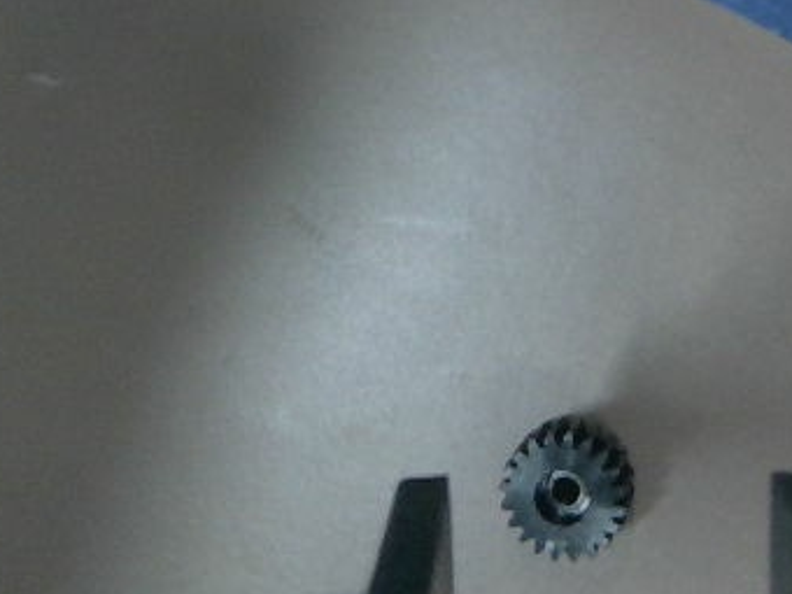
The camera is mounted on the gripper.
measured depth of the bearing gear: 185 mm
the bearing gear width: 24 mm
